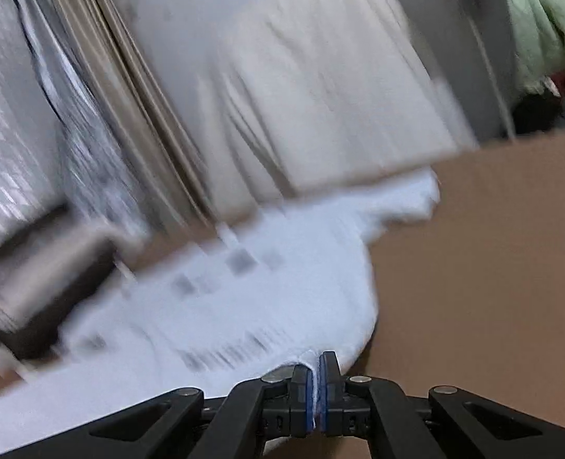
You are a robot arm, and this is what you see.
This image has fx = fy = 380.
Taking depth into account, what's the distance between point column 340, row 260 and point column 543, row 395?
Options: 11.0 centimetres | 30.7 centimetres | 6.6 centimetres | 18.4 centimetres
Answer:
30.7 centimetres
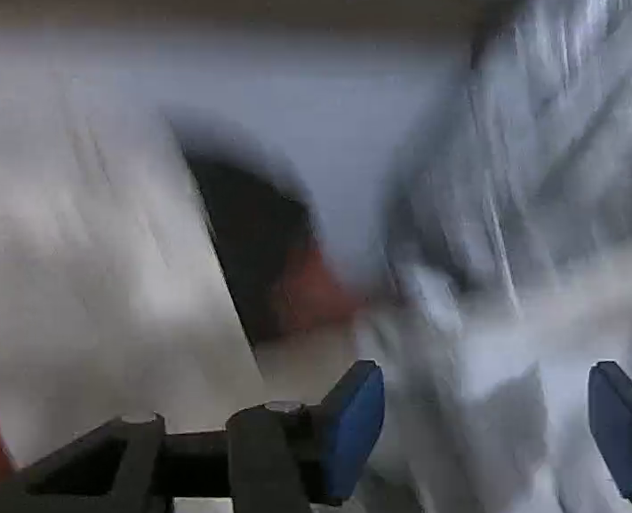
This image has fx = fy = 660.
Taking depth into account, what's the distance between point column 347, row 407 and point column 59, row 512?
Options: 8.1 centimetres | 5.2 centimetres
Answer:
5.2 centimetres
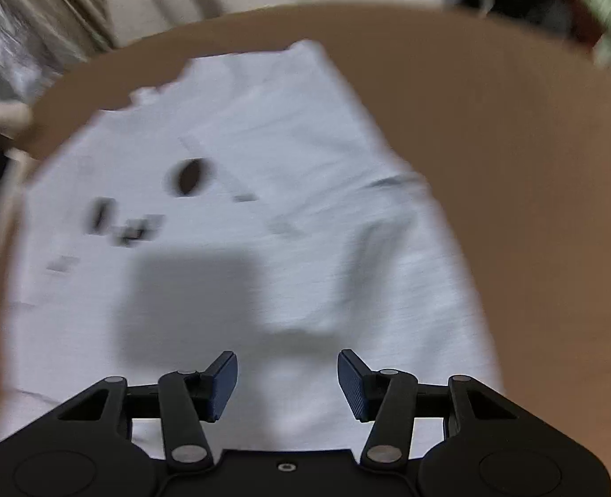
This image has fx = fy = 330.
Taking depth into account, what's the distance between point column 379, row 56 and point column 252, row 309?
Options: 33.6 centimetres | 51.3 centimetres | 22.0 centimetres | 78.2 centimetres
Answer:
33.6 centimetres
